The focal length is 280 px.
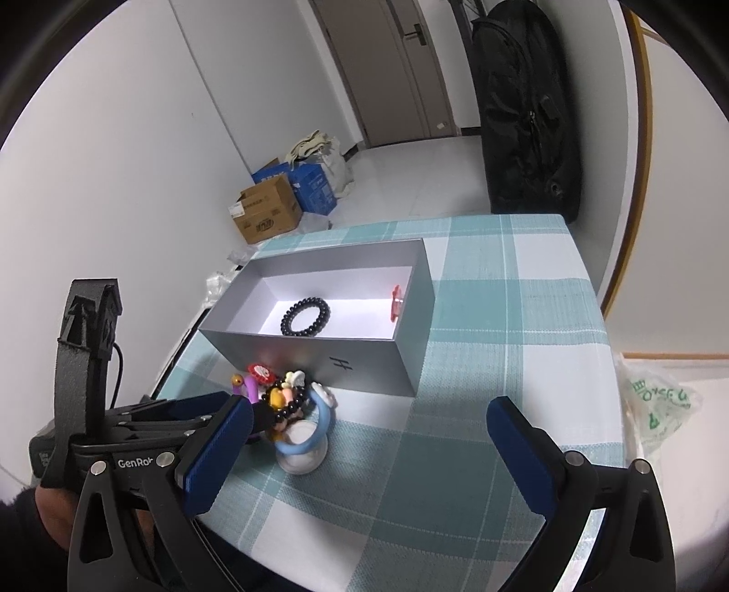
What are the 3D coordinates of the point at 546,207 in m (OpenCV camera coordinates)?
(0.282, -0.175, 0.364)

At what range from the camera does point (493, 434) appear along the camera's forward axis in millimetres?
93

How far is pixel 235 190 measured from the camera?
1.154m

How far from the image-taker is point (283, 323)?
269mm

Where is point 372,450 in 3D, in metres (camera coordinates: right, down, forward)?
(0.001, 0.087, 0.167)

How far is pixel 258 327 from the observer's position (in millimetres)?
283

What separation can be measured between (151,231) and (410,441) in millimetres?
1144

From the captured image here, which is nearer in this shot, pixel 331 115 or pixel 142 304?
pixel 142 304

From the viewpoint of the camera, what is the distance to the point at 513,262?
241 millimetres

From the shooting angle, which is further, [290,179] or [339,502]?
[290,179]

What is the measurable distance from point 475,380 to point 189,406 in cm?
22.3

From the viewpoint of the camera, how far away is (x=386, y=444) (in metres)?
0.167

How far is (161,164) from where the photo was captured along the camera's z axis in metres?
0.764

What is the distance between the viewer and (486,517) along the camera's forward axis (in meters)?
0.115

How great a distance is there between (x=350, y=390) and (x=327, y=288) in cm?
10.9

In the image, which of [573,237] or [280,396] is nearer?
[280,396]

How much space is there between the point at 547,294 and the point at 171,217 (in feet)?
4.000

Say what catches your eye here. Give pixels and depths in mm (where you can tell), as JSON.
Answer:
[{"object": "black bag", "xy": [528, 105], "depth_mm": 264}, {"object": "grey box", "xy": [318, 355], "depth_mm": 175}, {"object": "small red charm", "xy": [395, 302]}, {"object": "black spiral bracelet", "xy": [305, 316]}, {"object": "light blue bangle", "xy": [318, 428]}, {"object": "black bead bracelet", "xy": [291, 407]}]
